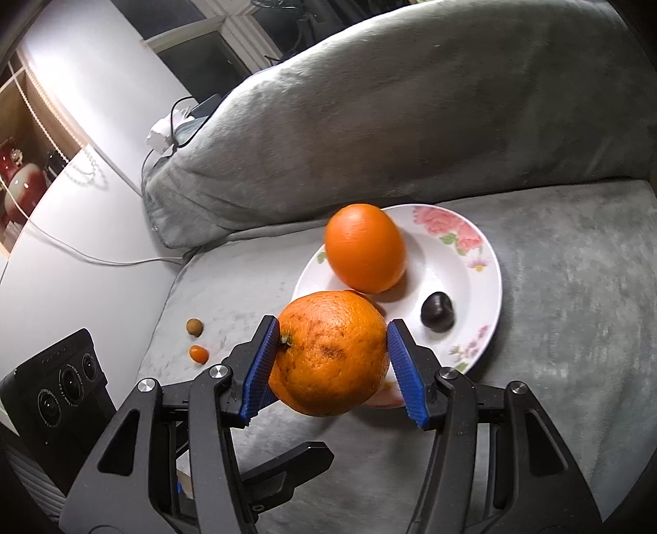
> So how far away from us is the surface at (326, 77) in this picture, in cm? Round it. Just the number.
17
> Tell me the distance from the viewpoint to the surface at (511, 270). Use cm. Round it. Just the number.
17
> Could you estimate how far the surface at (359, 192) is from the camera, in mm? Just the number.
268
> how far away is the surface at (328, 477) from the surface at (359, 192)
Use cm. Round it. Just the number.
27
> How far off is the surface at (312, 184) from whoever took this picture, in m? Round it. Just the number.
0.27
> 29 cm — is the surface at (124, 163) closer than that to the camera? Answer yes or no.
No.
